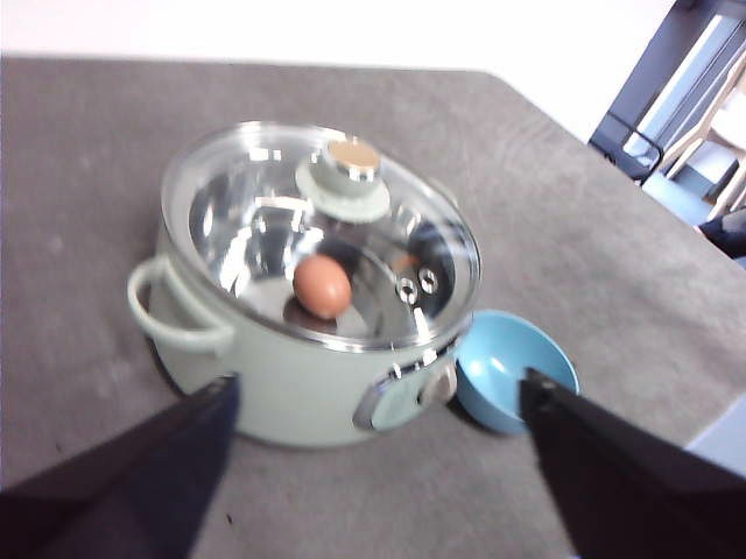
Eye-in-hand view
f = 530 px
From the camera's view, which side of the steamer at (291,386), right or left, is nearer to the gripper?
Right
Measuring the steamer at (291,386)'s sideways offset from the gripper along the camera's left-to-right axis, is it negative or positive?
Negative
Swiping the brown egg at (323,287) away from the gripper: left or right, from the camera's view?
Left
